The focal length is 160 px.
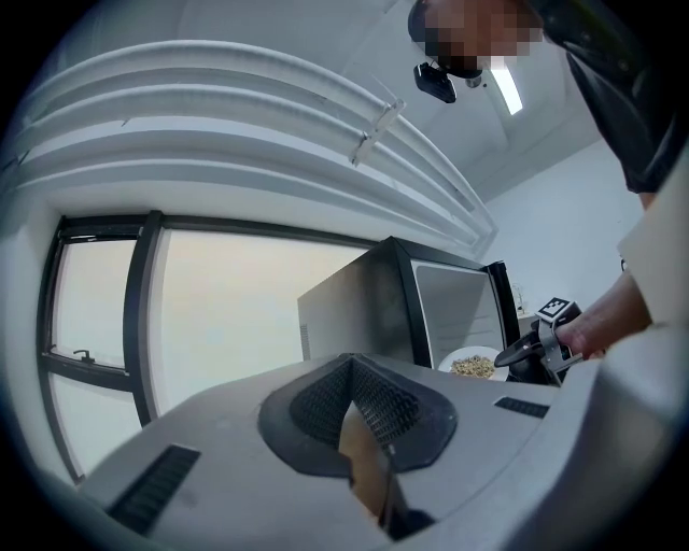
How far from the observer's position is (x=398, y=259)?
148 mm

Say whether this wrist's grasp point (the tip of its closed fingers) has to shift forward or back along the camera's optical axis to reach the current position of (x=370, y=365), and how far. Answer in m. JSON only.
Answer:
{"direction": "back", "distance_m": 0.020}

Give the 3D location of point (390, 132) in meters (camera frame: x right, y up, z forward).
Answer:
(0.224, 0.741, 0.669)

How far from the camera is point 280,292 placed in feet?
2.95

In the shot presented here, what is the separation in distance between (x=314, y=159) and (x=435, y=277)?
0.95m

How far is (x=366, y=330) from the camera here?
6.91 inches

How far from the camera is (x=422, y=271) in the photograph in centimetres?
18.2

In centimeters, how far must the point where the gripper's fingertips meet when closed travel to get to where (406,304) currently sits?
5.9

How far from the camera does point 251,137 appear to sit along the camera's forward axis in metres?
0.59

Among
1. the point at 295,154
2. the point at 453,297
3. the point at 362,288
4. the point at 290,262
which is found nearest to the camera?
the point at 362,288

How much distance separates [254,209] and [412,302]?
96.1 centimetres

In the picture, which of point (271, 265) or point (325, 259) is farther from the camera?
point (325, 259)

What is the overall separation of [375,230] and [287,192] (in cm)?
72.5

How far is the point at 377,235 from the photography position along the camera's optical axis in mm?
1335

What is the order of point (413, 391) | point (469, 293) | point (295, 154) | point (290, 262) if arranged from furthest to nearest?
point (290, 262) > point (295, 154) > point (469, 293) > point (413, 391)

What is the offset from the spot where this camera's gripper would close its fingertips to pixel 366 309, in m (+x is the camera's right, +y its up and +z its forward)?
(0.014, 0.015, 0.068)

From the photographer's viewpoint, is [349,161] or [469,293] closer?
[469,293]

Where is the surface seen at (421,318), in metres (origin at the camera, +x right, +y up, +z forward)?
(0.068, -0.039, 0.138)

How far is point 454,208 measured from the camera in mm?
1400

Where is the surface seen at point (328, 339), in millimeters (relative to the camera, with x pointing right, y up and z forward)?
(-30, -106, 256)

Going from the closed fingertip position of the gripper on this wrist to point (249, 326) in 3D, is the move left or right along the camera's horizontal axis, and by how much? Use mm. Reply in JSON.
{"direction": "left", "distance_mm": 517}

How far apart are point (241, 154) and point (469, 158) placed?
286.4 centimetres

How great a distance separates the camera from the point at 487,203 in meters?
2.08

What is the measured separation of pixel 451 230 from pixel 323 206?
67.58 inches

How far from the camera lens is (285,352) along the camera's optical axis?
80.3 centimetres

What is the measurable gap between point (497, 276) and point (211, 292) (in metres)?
1.17

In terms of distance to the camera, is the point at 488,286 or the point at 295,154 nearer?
the point at 488,286
